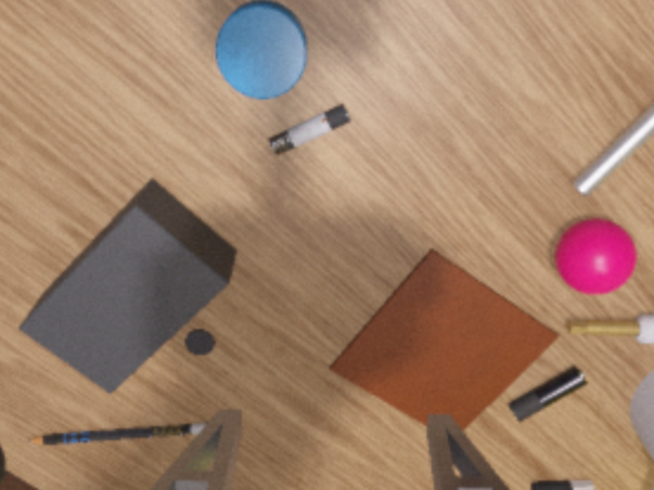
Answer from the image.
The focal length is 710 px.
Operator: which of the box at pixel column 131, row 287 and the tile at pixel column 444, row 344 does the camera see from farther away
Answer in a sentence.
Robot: Between the tile at pixel column 444, row 344 and the box at pixel column 131, row 287, the one that lies farther from the camera is the tile.
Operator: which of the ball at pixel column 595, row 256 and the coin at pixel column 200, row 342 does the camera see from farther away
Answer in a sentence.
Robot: Between the coin at pixel column 200, row 342 and the ball at pixel column 595, row 256, the one that lies farther from the camera is the coin.
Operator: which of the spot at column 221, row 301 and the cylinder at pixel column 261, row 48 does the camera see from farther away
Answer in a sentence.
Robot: Between the cylinder at pixel column 261, row 48 and the spot at column 221, row 301, the one that lies farther from the camera is the spot at column 221, row 301.
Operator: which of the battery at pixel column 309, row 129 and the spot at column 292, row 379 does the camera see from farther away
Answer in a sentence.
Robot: Between the spot at column 292, row 379 and the battery at pixel column 309, row 129, the one that lies farther from the camera is the spot at column 292, row 379.
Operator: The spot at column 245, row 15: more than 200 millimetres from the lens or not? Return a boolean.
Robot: True
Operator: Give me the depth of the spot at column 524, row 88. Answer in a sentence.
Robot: From where the picture was taken, the spot at column 524, row 88 is about 14.9 inches away.
